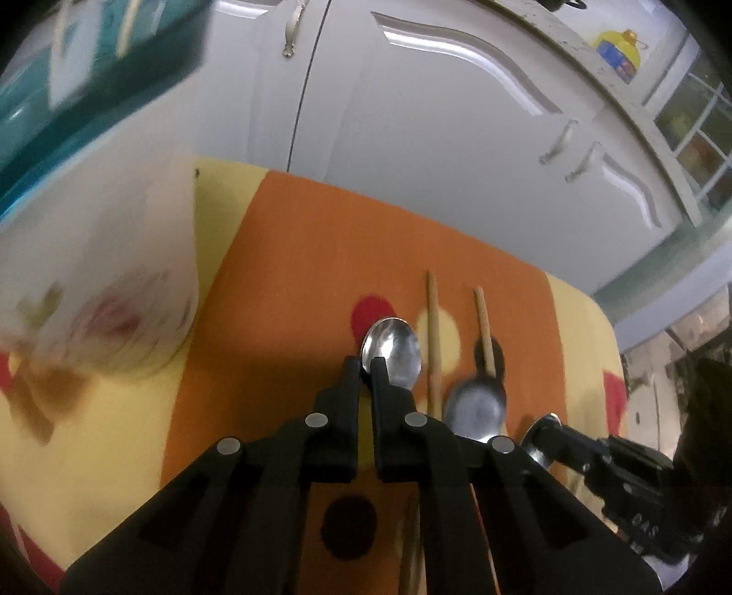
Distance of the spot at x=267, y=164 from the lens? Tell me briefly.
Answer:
Depth: 48.3 cm.
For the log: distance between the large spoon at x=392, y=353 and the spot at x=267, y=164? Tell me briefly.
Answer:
That's roughly 49.5 cm.
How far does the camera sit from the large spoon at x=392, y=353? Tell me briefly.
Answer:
I'd estimate 13.3 cm.
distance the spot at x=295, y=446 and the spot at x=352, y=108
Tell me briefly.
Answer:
I'd say 45.7 cm.
